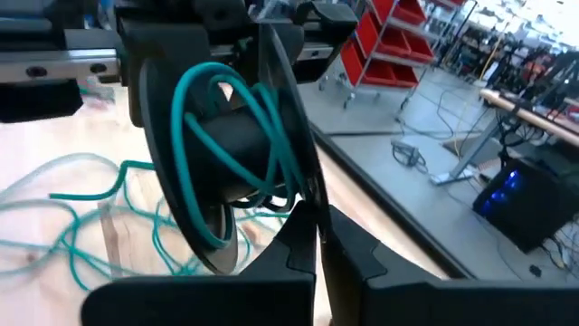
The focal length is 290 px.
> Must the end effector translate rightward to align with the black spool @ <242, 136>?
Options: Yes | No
No
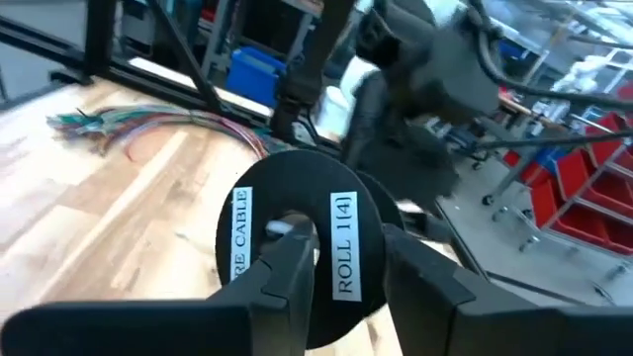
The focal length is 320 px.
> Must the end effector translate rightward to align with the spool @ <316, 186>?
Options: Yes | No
No
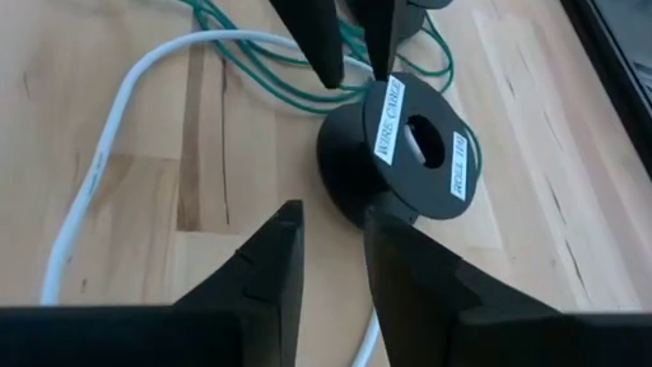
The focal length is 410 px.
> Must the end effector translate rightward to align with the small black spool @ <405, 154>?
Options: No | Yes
Yes
